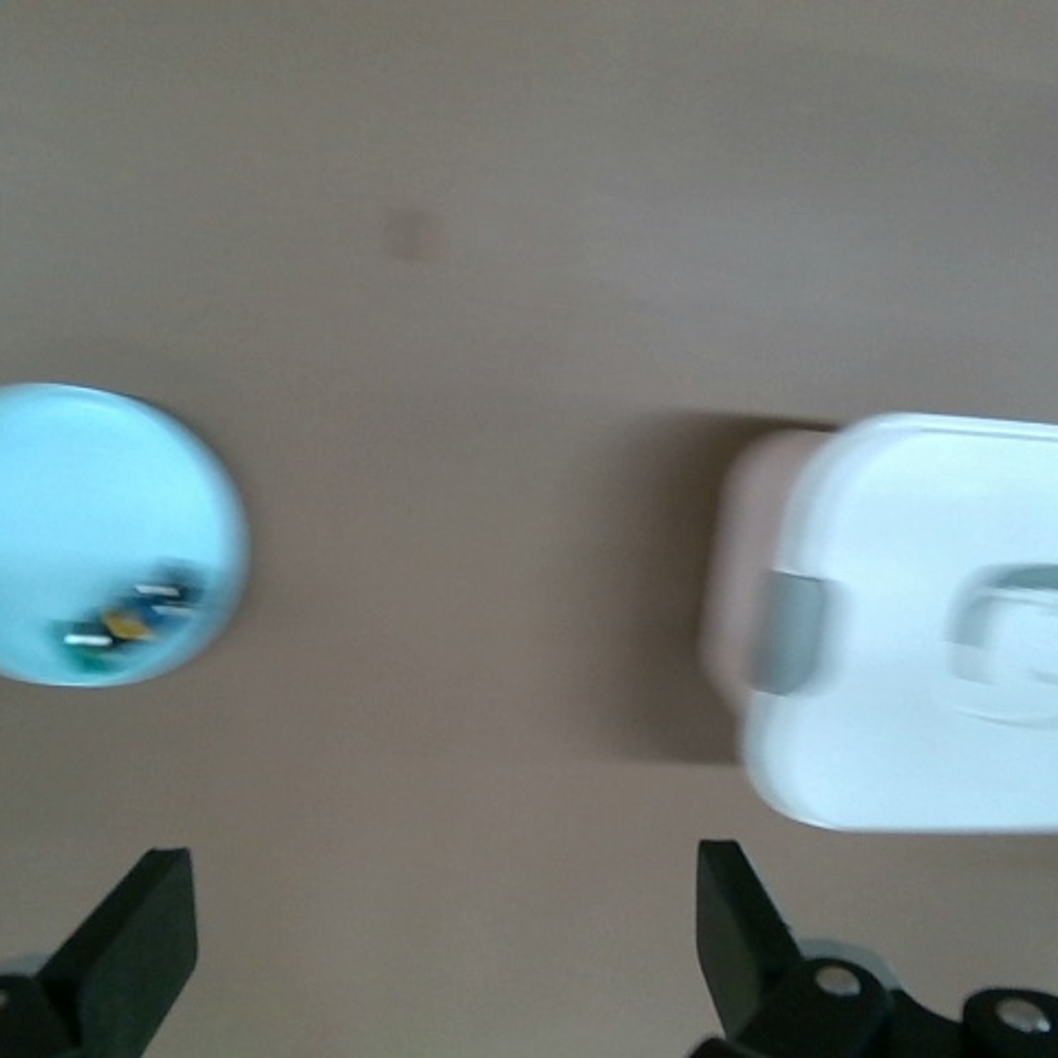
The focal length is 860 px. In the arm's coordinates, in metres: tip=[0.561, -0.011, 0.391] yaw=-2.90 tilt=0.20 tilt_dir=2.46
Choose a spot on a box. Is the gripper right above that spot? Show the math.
Box: at (995, 653)
Where the gripper would land: (411, 484)
Gap right in the picture: about 0.314 m
Gap up in the picture: about -0.081 m
Picture right, in the arm's axes = (cos(yaw), sin(yaw)) = (cos(-2.90), sin(-2.90)) = (-0.971, -0.239)
Picture up, in the arm's axes = (-sin(yaw), cos(yaw)) = (0.239, -0.971)
Move = gap right * picture right + gap up * picture up = 0.314 * (-0.971, -0.239) + (-0.081) * (0.239, -0.971) = (-0.324, 0.004) m
Goal = tip + move = (0.561, -0.011) + (-0.324, 0.004) = (0.237, -0.007) m
Distance to move = sqrt((-0.324)^2 + 0.004^2) = 0.324 m
Lined up (within 0.02 m)? 0.324 >= 0.02, so no
